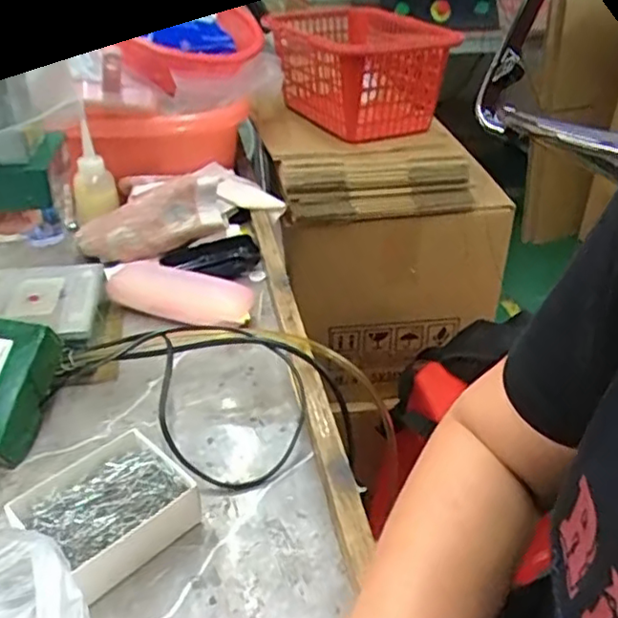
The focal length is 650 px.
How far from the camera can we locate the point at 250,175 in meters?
0.89

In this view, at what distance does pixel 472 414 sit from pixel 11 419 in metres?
0.33

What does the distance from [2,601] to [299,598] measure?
0.578ft

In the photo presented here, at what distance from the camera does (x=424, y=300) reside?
931mm

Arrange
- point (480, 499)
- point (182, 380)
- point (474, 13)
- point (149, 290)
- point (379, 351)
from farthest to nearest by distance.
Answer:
point (474, 13) → point (379, 351) → point (149, 290) → point (182, 380) → point (480, 499)

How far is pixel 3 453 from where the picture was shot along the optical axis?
47.1 centimetres

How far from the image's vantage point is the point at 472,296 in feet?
3.12

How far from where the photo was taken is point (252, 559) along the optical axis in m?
0.44

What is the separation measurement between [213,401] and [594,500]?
36.0 centimetres

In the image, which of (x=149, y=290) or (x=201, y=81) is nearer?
(x=149, y=290)

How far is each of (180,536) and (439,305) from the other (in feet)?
1.95

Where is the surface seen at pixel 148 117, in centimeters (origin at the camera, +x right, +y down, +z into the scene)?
(-18.7, -22.2, 74.7)

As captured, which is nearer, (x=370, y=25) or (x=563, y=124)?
(x=370, y=25)

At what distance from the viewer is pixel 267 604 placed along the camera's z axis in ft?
1.35

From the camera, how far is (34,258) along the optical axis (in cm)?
73.9

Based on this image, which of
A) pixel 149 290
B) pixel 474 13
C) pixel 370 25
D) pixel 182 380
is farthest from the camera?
pixel 474 13

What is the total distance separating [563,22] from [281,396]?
1721mm

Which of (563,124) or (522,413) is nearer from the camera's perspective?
(522,413)

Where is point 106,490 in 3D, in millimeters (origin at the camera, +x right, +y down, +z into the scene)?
(-134, 120, 428)

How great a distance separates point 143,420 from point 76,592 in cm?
18.3

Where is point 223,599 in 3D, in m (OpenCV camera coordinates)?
(-0.054, 0.184, 0.412)

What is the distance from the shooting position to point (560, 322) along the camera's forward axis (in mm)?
348

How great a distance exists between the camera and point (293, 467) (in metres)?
0.50
